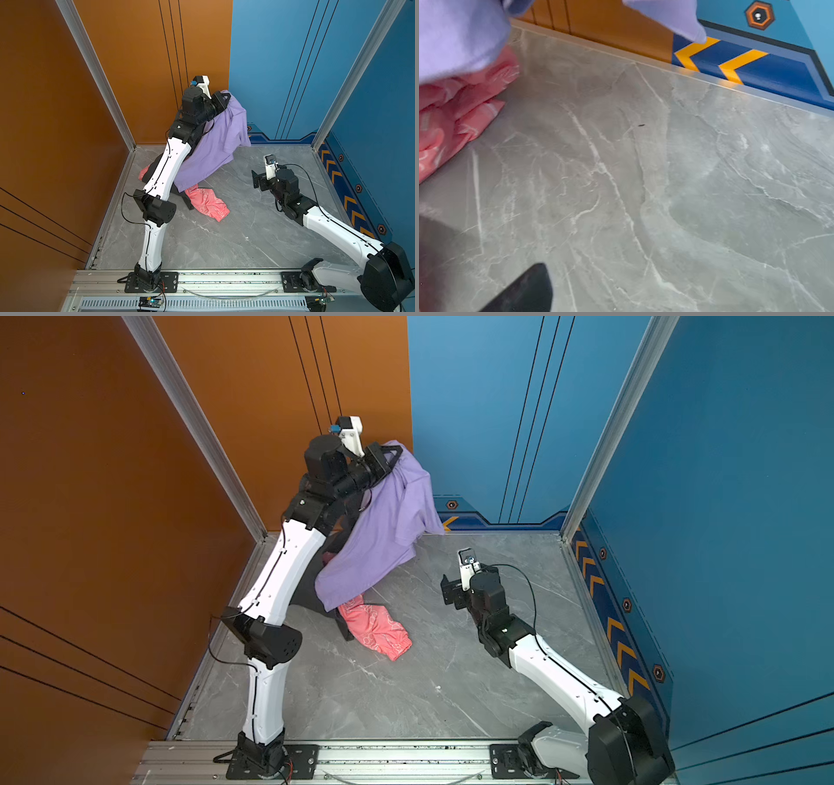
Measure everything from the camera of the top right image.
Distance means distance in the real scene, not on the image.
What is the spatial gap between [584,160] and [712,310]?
0.219 meters

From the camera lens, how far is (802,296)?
30.9cm

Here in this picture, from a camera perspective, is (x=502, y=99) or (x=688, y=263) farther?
(x=502, y=99)

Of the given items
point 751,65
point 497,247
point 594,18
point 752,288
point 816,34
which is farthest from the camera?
point 594,18

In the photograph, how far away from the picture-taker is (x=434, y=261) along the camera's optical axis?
0.371 m

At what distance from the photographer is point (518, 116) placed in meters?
0.477

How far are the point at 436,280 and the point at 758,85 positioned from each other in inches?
18.75

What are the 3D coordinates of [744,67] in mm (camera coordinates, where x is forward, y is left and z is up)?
(500, -203, 142)

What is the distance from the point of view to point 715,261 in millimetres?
338

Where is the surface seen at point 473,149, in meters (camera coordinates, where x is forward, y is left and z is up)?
(0.448, 0.179, 0.014)

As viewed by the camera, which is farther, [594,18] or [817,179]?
[594,18]

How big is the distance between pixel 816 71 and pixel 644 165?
0.314 meters

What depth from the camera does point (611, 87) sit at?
1.650 feet

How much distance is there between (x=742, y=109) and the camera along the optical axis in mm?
461

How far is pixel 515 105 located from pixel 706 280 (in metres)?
0.340

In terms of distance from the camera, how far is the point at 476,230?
0.385m

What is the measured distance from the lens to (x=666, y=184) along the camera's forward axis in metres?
0.395

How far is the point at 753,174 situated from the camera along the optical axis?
393 millimetres

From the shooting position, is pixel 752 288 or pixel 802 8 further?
pixel 802 8

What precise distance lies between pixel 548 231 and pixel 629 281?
10.0 centimetres

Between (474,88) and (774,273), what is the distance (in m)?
0.416

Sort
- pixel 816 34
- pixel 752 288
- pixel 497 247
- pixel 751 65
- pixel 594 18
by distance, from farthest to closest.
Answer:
pixel 594 18 → pixel 751 65 → pixel 816 34 → pixel 497 247 → pixel 752 288

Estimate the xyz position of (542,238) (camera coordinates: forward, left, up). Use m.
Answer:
(0.374, 0.080, -0.076)
